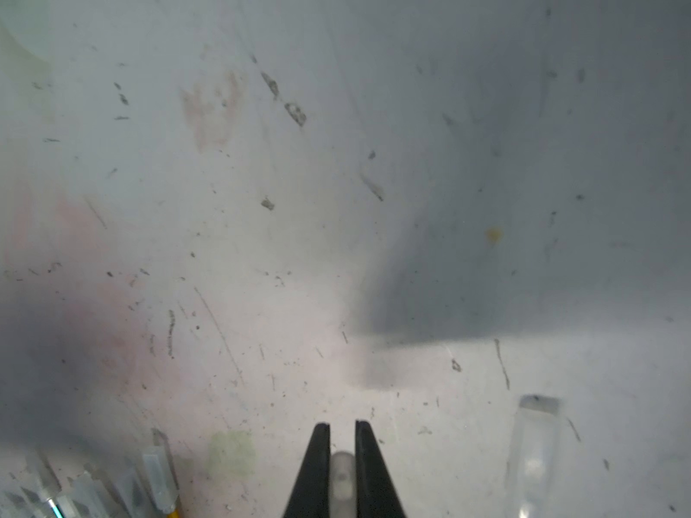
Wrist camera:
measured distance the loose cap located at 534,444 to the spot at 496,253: 7.0 cm
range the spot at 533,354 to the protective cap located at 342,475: 7.3 cm
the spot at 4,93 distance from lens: 14.2 cm
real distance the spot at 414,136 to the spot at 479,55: 2.5 cm
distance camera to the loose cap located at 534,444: 10.9 cm
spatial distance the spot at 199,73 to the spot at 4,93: 12.0 cm
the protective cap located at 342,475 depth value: 7.6 cm
